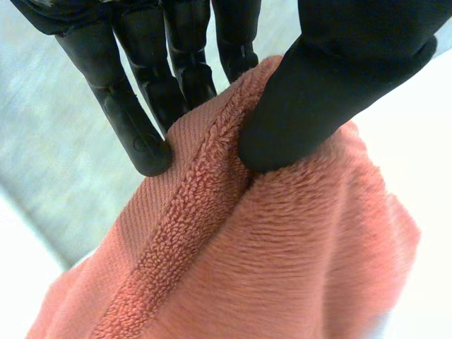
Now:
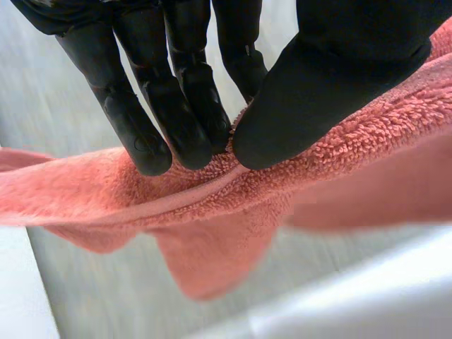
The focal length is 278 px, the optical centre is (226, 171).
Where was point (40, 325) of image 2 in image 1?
[9, 224]
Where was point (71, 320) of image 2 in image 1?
[41, 217]
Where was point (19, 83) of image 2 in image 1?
out of view
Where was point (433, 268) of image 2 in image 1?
[376, 120]
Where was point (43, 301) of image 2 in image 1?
[3, 203]
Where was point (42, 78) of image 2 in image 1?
out of view
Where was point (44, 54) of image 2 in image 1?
out of view
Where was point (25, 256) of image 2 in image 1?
out of view
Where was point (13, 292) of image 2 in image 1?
out of view
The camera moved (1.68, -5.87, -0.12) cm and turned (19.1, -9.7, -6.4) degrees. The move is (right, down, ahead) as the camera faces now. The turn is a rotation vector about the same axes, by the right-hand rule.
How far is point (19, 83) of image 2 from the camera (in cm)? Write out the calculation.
Same point in image 1: out of view, so can't triangulate
Estimated depth: about 58.2 cm
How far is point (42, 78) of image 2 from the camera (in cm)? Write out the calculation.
Same point in image 1: out of view, so can't triangulate
Estimated depth: about 58.6 cm
